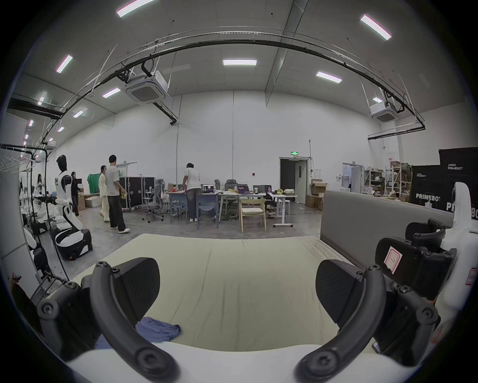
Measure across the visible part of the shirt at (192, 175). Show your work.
Actual size ≈ 54.0 cm
Endpoints: (191, 167), (194, 188)
Apparent size = √((194 - 191)² + (188 - 167)²) = 21 px
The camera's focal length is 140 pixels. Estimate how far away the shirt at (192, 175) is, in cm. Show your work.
Depth = focal length × actual size / apparent size = 140 × 54.0 / 21 = 360.0 cm
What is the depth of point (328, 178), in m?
6.095
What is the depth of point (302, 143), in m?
5.936
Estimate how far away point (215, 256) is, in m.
1.052
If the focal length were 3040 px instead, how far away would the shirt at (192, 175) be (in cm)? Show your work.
Depth = focal length × actual size / apparent size = 3040 × 54.0 / 21 = 7817.1 cm
